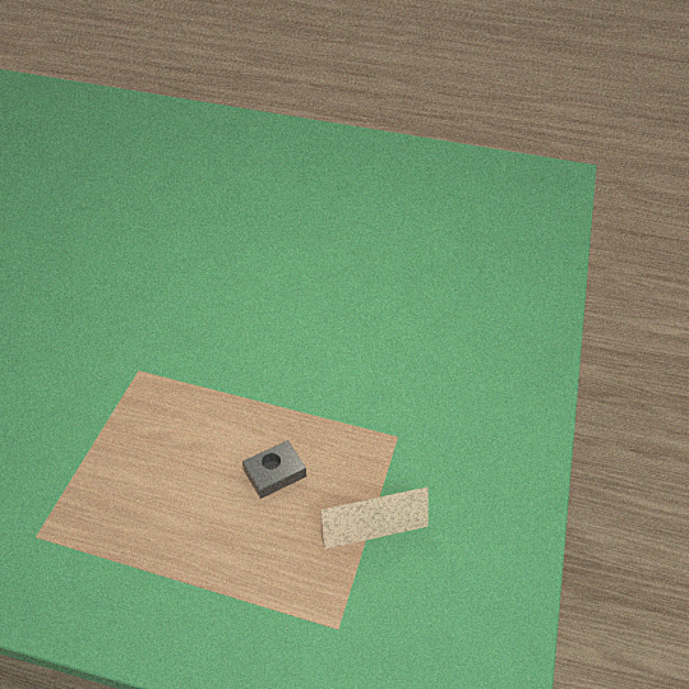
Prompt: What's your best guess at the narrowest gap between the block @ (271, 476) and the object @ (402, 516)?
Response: around 9 centimeters

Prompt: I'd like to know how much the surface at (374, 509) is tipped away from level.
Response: around 73°

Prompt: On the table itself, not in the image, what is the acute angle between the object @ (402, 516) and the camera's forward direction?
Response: around 74°

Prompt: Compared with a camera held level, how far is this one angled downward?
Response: around 48°

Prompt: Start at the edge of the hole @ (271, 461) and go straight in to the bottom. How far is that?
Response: around 2 centimeters

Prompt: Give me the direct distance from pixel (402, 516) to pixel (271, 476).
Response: around 18 centimeters

